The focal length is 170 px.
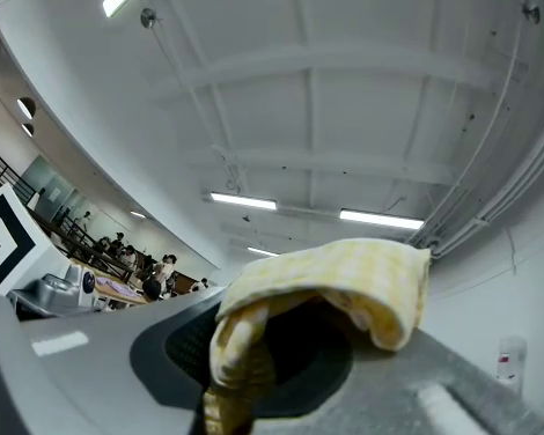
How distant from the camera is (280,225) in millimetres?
4463

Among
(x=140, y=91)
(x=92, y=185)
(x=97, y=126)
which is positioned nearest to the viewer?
(x=97, y=126)

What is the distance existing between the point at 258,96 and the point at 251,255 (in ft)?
14.672

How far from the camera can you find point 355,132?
226.2 centimetres

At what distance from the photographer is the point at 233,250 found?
565.3 centimetres

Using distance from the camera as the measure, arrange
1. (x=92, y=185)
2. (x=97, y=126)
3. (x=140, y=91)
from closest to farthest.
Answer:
(x=97, y=126), (x=140, y=91), (x=92, y=185)

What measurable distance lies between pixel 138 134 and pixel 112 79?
107.1cm

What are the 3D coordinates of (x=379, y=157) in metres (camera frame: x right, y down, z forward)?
(1.680, -0.880, 2.445)

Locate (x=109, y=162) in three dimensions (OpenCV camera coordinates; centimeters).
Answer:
(-253.5, -82.5, 195.1)

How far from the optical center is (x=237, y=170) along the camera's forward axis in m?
3.371

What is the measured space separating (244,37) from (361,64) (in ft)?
4.813

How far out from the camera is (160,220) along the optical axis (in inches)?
125.37

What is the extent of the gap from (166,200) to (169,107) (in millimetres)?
1902

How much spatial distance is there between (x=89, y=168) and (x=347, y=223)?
8212 millimetres

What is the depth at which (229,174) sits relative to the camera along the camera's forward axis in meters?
2.588

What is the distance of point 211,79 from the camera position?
1991mm

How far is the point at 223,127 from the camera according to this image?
2689mm

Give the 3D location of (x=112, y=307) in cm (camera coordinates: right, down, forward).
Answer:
(-292.8, 181.9, 234.6)

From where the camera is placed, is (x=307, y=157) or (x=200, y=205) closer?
(x=307, y=157)

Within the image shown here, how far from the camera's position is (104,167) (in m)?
1.890

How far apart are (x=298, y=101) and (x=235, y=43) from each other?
1159 mm

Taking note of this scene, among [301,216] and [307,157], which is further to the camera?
[301,216]
